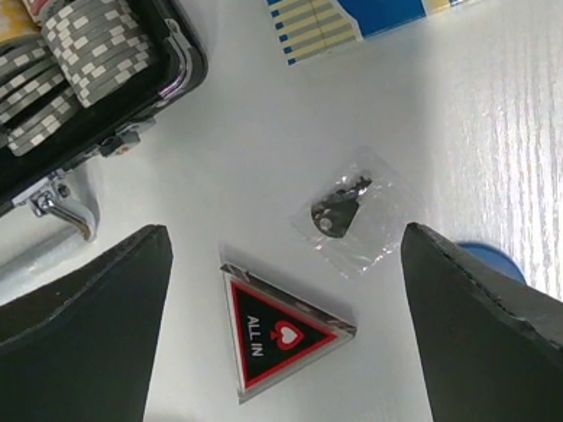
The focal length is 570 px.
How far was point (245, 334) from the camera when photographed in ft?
0.915

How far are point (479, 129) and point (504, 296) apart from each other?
15.5cm

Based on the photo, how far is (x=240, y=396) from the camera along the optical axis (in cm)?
28.9

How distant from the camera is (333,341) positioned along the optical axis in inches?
10.54

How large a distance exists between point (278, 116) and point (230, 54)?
0.118 feet

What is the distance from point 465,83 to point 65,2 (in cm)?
16.8

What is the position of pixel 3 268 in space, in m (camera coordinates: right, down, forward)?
(-0.152, 0.031, 0.313)

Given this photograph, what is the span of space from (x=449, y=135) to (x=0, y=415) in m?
0.208

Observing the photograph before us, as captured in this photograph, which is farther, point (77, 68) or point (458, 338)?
point (77, 68)

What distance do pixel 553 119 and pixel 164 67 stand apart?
16.0 centimetres

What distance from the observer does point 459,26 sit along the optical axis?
227mm

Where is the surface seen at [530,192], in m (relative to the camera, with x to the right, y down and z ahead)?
(0.104, -0.008, 0.235)

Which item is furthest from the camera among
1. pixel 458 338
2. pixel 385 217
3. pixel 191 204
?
pixel 191 204

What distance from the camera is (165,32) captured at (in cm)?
22.5

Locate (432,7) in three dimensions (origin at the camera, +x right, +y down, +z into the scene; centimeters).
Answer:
(5.7, -7.7, 20.9)

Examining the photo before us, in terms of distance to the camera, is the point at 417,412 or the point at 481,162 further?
the point at 417,412

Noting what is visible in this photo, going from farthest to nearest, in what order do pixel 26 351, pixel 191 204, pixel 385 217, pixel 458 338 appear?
pixel 191 204, pixel 385 217, pixel 458 338, pixel 26 351

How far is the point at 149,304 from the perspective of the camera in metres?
0.132

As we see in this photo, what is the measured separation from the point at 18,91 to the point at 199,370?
16.2 centimetres

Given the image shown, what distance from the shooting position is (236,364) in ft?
0.939

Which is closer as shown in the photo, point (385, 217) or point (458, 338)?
point (458, 338)

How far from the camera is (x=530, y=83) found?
0.737 ft

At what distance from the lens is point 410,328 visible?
26.3 cm
